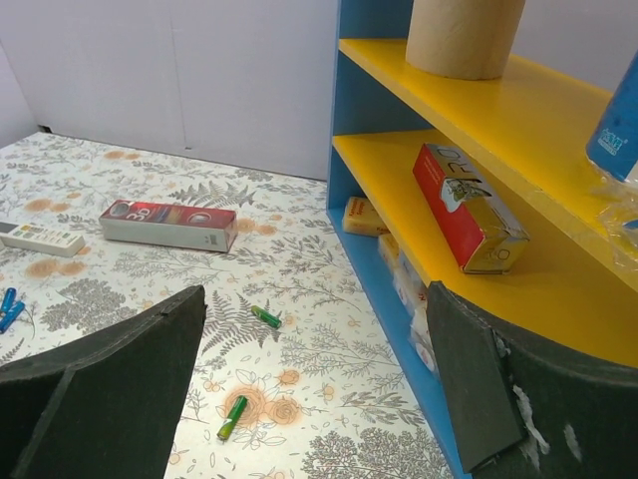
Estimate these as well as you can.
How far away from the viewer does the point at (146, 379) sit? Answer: 9.9 cm
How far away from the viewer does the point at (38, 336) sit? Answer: 45.3 cm
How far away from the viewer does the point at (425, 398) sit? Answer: 40.2 cm
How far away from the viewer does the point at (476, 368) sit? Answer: 10.3 cm
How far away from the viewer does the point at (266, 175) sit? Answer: 77.5 cm
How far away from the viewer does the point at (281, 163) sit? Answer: 81.0 cm
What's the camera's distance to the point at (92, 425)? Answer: 7.6 cm
